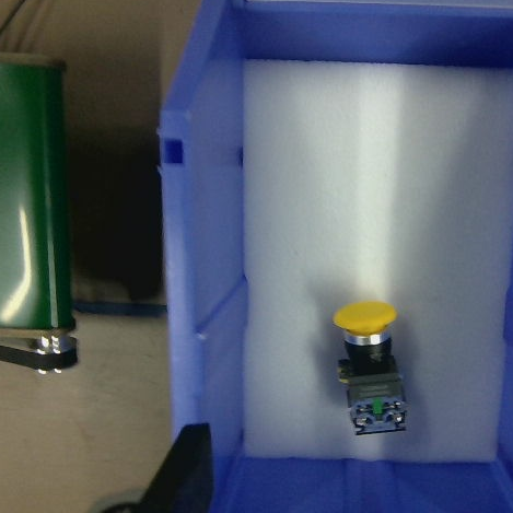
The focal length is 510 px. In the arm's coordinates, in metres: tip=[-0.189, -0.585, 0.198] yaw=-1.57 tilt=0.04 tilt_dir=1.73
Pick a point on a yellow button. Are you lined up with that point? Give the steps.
Yellow button: pixel (363, 318)
Spot straight below the gripper: (356, 311)
Gap right in the image ~ 0.005 m
Gap up in the image ~ -0.004 m
Image right, in the arm's axes = (cos(yaw), sin(yaw)) = (cos(-1.57), sin(-1.57)) = (0.001, -1.000)
Image up, in the arm's axes = (-sin(yaw), cos(yaw)) = (1.000, 0.001)
Move = gap right * image right + gap up * image up = 0.005 * (0.001, -1.000) + (-0.004) * (1.000, 0.001) = (-0.004, -0.005) m
Target = tip + move = (-0.189, -0.585) + (-0.004, -0.005) = (-0.193, -0.590) m
Distance to move = sqrt((-0.004)**2 + (-0.005)**2) = 0.006 m
Lined up (within 0.02 m)? 0.006 < 0.02, so yes
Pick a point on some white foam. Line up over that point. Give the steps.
White foam: pixel (383, 167)
Spot straight below the gripper: (356, 311)
Gap right in the image ~ 0.019 m
Gap up in the image ~ 0.095 m
Image right, in the arm's axes = (cos(yaw), sin(yaw)) = (cos(-1.57), sin(-1.57)) = (0.001, -1.000)
Image up, in the arm's axes = (-sin(yaw), cos(yaw)) = (1.000, 0.001)
Move = gap right * image right + gap up * image up = 0.019 * (0.001, -1.000) + 0.095 * (1.000, 0.001) = (0.095, -0.019) m
Target = tip + move = (-0.189, -0.585) + (0.095, -0.019) = (-0.094, -0.604) m
Distance to move = sqrt(0.095**2 + (-0.019)**2) = 0.097 m
Lined up before the move (within 0.02 m)? 0.097 >= 0.02, so no
